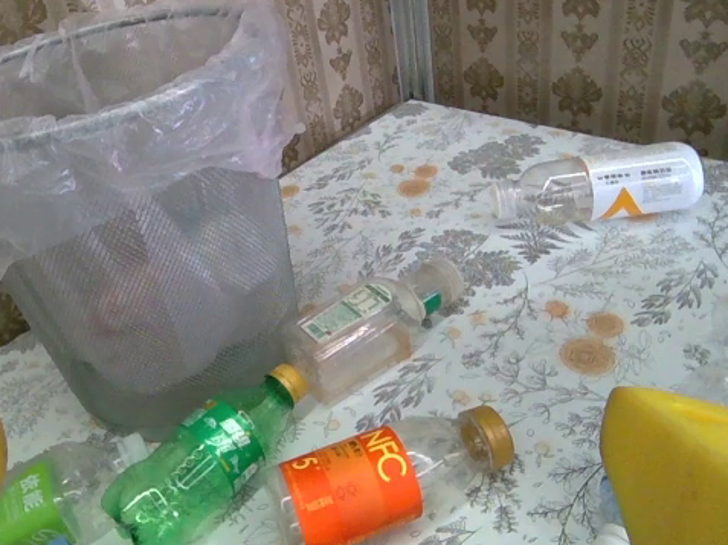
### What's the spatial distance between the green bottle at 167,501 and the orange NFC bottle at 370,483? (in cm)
13.1 centimetres.

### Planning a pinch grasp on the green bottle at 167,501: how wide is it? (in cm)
5.6 centimetres.

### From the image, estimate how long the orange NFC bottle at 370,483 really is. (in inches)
6.1 inches.

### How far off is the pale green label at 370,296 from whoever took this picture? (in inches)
19.0 inches.

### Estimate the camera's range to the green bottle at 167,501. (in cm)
37.8 centimetres.

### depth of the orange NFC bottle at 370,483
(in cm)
35.1 centimetres.

